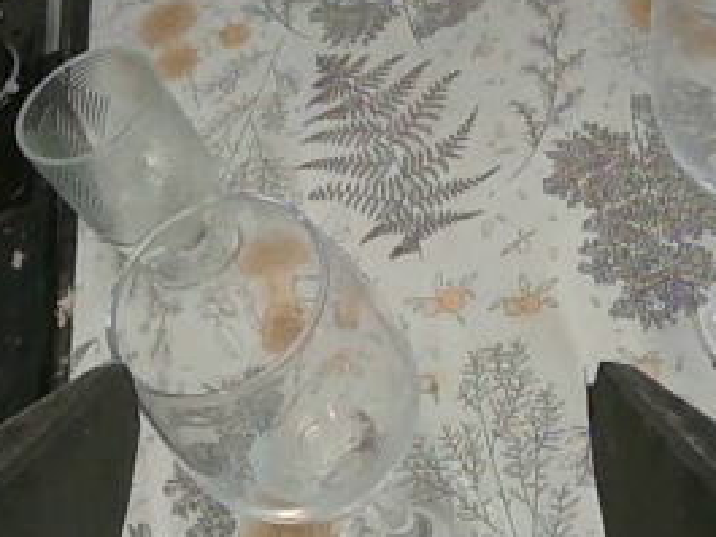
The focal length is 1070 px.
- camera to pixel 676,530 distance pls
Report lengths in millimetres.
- 109 mm.
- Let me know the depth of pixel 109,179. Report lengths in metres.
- 0.459 m.
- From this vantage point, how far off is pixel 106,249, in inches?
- 22.5 in.
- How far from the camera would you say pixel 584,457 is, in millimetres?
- 426 mm.
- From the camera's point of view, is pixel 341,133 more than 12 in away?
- Yes.
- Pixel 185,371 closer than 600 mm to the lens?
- Yes.
